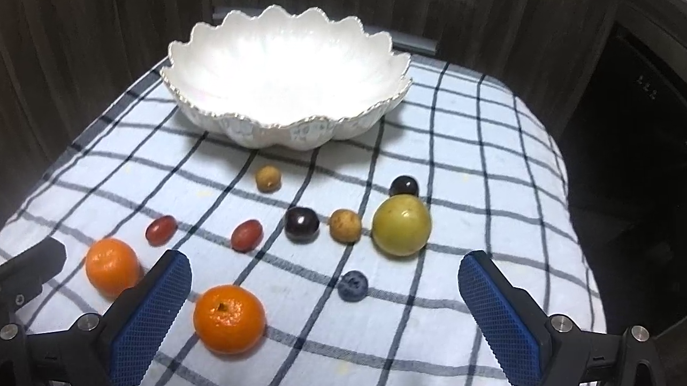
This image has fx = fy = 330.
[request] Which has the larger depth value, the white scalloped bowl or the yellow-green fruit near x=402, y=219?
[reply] the white scalloped bowl
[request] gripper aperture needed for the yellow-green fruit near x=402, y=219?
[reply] ~4.6 cm
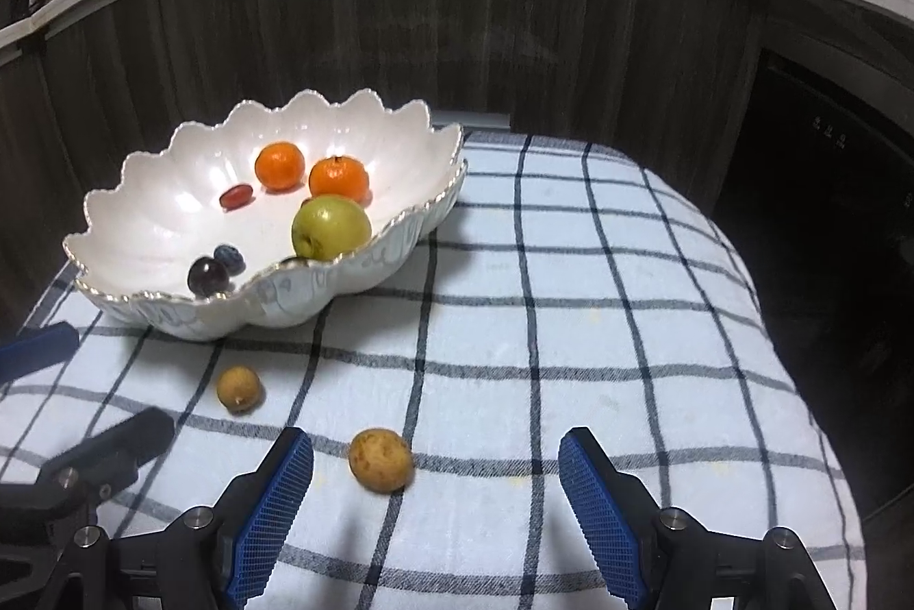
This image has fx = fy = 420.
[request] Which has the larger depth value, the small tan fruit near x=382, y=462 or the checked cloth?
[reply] the checked cloth
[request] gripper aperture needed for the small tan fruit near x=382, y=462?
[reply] ~2.5 cm
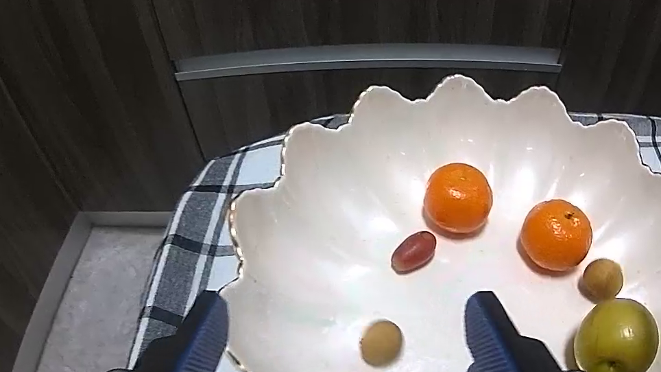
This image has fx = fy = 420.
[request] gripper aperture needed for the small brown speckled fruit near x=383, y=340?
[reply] ~2.2 cm
